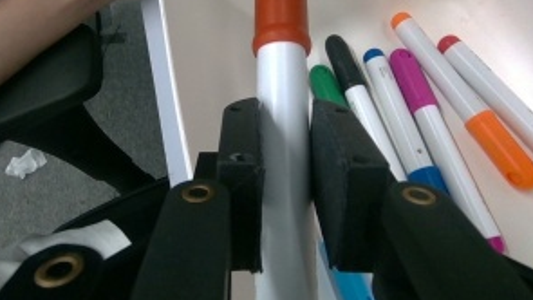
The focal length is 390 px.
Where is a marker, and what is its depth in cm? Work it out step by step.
Pixel: (488, 132)
Edges: (397, 14), (532, 186)
Apparent size = sqrt((532 - 397)**2 + (186 - 14)**2) = 219 px
Real size ~ 13.3 cm
Distance from the camera = focal length * real size / apparent size = 390 * 13.3 / 219 = 23.7 cm
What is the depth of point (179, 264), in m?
0.053
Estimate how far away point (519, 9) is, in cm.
23.2
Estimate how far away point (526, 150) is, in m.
0.221
